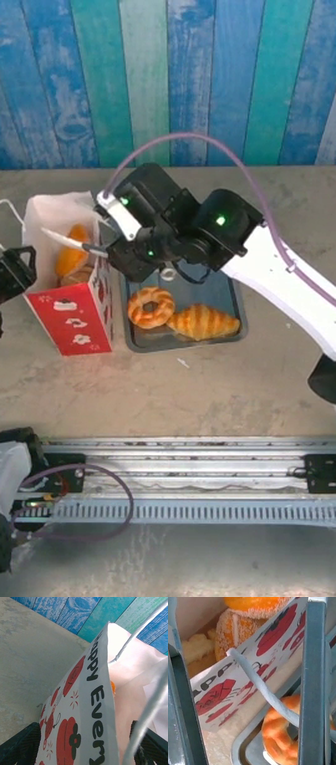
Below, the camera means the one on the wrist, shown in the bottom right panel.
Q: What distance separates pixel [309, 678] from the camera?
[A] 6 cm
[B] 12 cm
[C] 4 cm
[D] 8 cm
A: D
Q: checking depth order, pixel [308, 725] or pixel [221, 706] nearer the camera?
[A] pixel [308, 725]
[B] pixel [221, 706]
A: A
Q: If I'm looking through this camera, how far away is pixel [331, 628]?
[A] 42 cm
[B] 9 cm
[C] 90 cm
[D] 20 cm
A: A
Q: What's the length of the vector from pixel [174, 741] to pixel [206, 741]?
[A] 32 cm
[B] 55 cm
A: A
